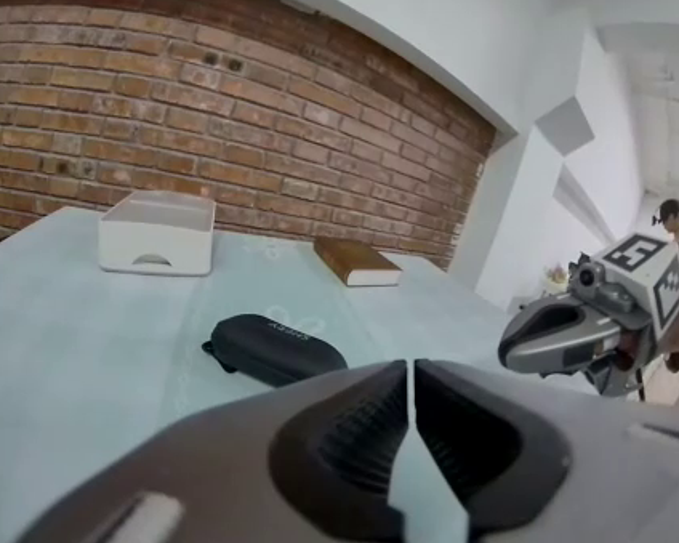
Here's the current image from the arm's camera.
**If you stretched a string from the point at (303, 220) straight to the point at (590, 234), how long would it be (millimeters)? Roughly is fine. Number only.**
2961

**What is the distance between the camera and the point at (327, 106) (millimeters)? Roughly is fine. Number only.**
633

**Check whether the distance from the camera to the point at (303, 220) exceeds 1000 millimetres. (yes/no)**
no

**i need the depth for the point at (583, 124)
[millimeters] Roughly is fine. Number only.**
570

**For this image, determine the depth of the point at (317, 366). [millimeters] Roughly is fine. Number only.**
248

**Which of the point at (380, 335) and the point at (590, 367) is the camera farther from?**
point at (380, 335)

**What distance separates the point at (590, 234) from the camera (millimeters)? Roughly is fine. Number only.**
1710

